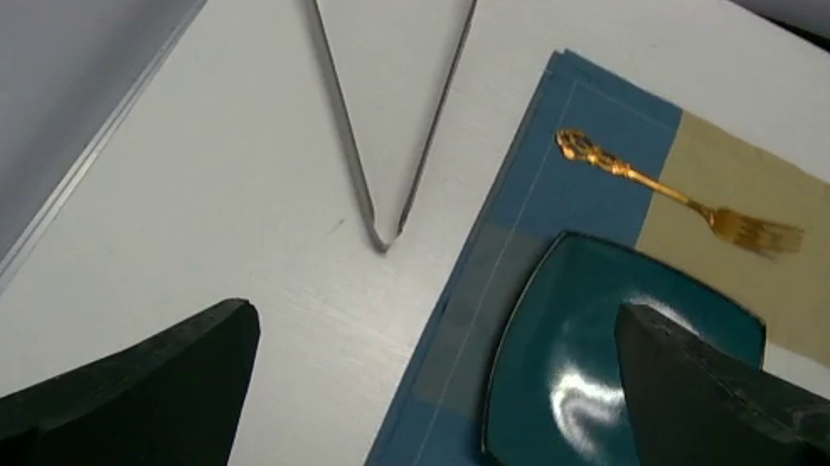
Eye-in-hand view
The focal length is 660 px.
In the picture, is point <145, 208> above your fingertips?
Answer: yes
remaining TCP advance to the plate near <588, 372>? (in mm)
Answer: 135 mm
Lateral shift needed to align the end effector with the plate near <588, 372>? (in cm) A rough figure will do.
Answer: right by 9 cm
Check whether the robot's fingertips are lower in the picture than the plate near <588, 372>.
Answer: no
